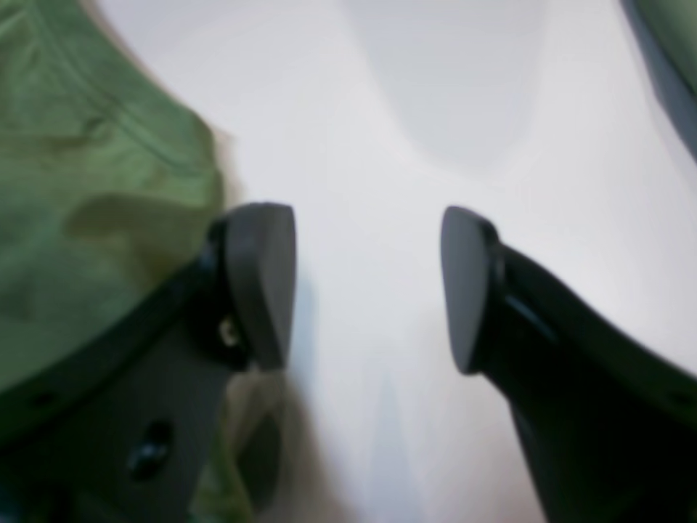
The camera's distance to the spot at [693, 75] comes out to 8 in.
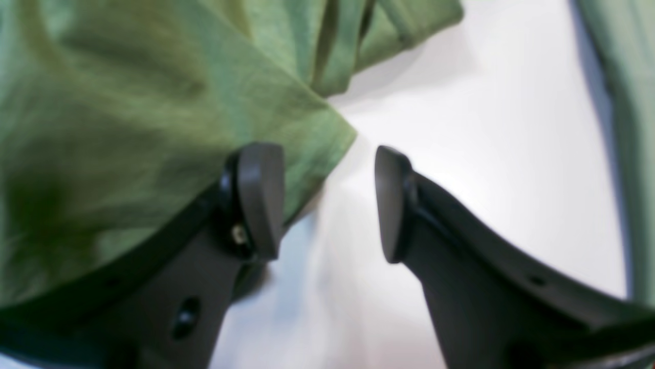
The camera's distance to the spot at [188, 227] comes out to 3 in.
